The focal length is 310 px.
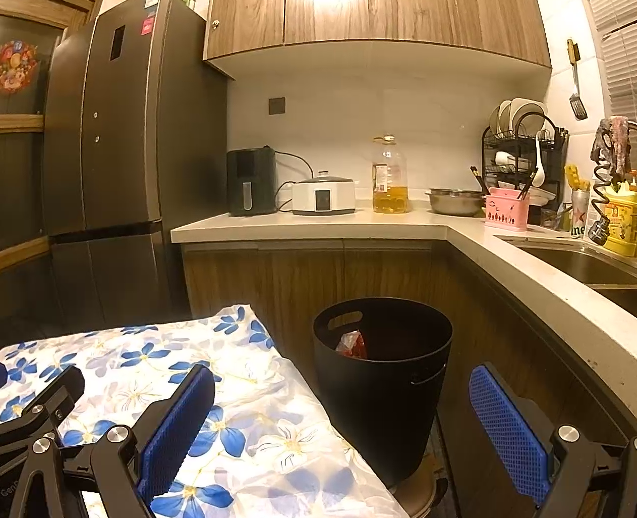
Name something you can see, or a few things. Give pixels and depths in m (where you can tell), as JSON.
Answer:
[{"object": "oil bottle", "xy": [390, 180], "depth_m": 1.267}, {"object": "L-shaped counter", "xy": [517, 255]}, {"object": "black round trash bin", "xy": [384, 382], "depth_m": 0.375}, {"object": "sink", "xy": [611, 276]}]

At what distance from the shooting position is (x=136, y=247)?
3.213ft

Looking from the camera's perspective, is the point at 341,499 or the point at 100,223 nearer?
the point at 341,499

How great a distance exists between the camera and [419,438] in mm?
444

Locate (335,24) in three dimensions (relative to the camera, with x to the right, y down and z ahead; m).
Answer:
(0.048, -0.954, 1.004)

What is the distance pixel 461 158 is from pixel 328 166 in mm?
671

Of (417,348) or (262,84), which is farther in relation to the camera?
(262,84)

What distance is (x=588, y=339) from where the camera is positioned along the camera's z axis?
0.246 m

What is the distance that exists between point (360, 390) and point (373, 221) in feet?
2.332

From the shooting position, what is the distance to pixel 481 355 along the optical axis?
65.3 centimetres

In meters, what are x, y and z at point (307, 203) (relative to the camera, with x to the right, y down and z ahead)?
(-0.043, -0.223, 1.235)

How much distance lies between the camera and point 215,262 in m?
1.097

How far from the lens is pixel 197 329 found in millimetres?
653

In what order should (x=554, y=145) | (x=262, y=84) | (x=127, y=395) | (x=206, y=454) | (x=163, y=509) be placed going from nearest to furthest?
(x=163, y=509), (x=206, y=454), (x=127, y=395), (x=554, y=145), (x=262, y=84)

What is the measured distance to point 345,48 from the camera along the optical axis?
3.624ft

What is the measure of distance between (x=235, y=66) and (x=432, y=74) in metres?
0.959

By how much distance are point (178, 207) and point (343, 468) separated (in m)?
1.106

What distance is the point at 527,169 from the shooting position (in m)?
1.006
